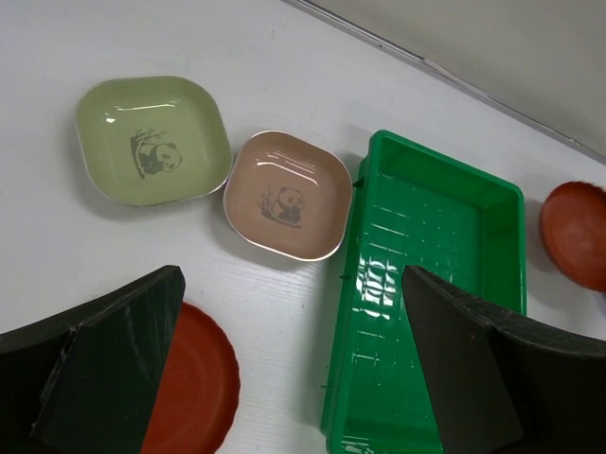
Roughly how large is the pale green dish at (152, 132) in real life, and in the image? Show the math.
True span ≈ 14.3 cm
Opposite edges: (82, 151), (223, 126)
Apparent span = √((223 - 82)² + (151 - 126)²) = 143 px
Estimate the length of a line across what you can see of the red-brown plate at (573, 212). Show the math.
True span ≈ 15.4 cm
Opposite edges: (572, 182), (572, 279)
Apparent span = 279 - 182 = 97 px
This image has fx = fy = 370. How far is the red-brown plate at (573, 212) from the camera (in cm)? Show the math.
Distance = focal length × true span / apparent span = 370 × 15.4 / 97 = 58.7 cm
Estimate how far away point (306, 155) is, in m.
0.46
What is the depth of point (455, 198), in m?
0.55
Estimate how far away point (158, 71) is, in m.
0.44
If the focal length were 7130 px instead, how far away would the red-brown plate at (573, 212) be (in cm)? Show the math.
Distance = focal length × true span / apparent span = 7130 × 15.4 / 97 = 1132.0 cm
